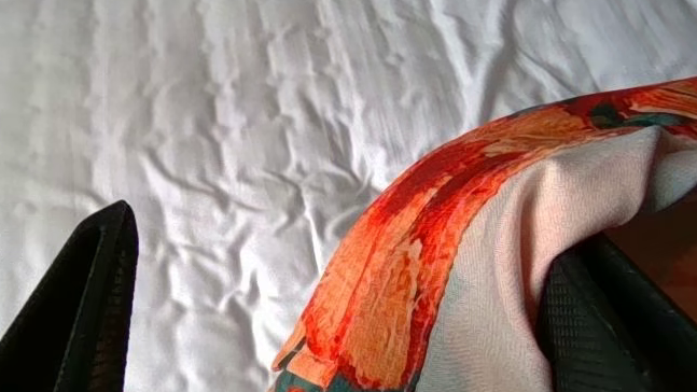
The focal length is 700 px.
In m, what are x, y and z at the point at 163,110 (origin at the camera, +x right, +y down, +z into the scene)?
(-0.190, -0.087, 0.698)

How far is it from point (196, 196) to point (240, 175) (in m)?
0.046

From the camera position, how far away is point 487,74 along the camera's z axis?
2.359 feet

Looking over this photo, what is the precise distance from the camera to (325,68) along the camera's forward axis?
28.99 inches

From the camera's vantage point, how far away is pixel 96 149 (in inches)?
26.15

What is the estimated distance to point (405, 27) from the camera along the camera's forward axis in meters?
0.771

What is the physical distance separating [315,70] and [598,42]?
28.5 cm

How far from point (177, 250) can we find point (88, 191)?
115 mm

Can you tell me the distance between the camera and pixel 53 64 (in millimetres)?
740

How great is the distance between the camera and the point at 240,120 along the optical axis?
2.266 ft

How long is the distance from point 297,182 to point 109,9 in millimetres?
346

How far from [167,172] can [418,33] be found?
308mm

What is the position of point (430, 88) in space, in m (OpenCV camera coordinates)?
(0.076, -0.104, 0.710)

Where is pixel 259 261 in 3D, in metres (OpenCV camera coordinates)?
(-0.078, 0.056, 0.587)

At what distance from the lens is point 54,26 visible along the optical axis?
2.552 ft

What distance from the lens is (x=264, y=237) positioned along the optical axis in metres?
0.601

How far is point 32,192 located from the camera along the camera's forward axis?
2.070 ft
